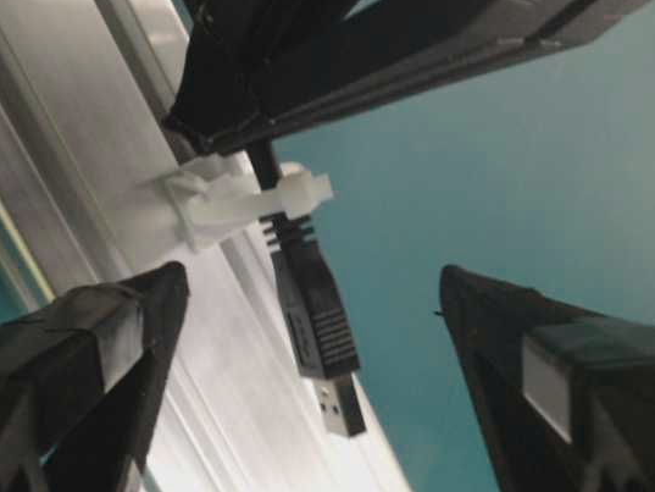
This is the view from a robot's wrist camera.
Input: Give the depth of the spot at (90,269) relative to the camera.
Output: It's roughly 17.2cm from the lens.
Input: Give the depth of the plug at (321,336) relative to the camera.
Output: It's roughly 14.6cm from the lens.
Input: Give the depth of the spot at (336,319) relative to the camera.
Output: It's roughly 14.8cm from the lens.
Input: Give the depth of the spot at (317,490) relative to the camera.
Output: It's roughly 20.4cm from the lens.
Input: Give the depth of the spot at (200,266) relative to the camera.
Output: It's roughly 18.8cm from the lens.
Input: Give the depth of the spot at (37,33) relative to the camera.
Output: It's roughly 16.8cm from the lens.
